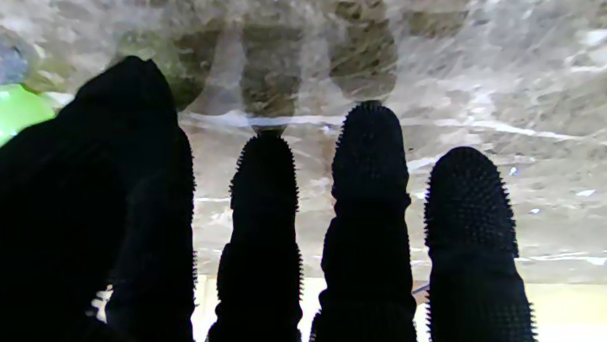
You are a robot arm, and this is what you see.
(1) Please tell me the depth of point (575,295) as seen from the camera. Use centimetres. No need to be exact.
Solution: 39 centimetres
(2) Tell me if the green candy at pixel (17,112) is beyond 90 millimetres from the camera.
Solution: yes
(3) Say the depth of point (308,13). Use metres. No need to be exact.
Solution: 0.10 metres
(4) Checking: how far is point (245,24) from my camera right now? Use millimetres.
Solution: 106 millimetres
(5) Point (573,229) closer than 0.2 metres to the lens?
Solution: no
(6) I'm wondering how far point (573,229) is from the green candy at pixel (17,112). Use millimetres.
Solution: 251 millimetres
